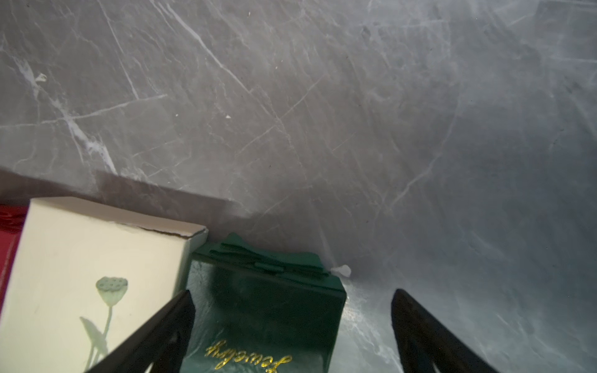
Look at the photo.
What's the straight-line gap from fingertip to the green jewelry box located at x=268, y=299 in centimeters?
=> about 1.8cm
